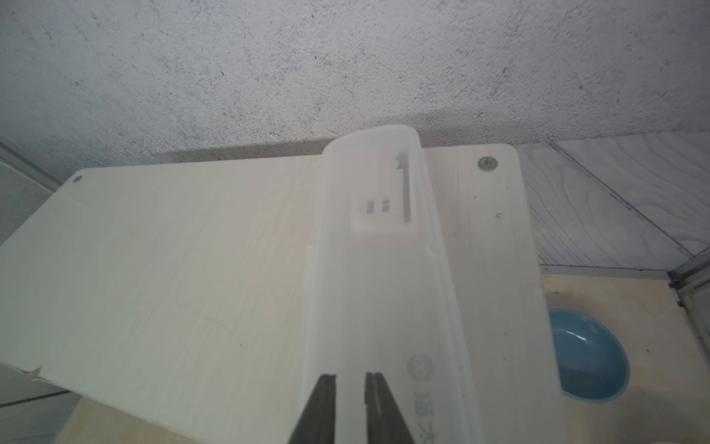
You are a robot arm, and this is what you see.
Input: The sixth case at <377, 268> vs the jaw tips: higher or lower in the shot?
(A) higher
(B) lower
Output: A
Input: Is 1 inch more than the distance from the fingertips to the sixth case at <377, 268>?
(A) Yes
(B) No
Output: B
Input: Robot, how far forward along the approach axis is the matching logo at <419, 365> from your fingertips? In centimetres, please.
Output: 0.8 centimetres.
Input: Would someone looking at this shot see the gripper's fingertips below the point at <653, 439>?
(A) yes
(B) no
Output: B
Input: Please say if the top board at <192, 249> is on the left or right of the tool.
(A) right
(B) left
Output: B
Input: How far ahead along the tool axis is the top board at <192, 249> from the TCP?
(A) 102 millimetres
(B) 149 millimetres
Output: A
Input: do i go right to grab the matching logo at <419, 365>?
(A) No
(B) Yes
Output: B
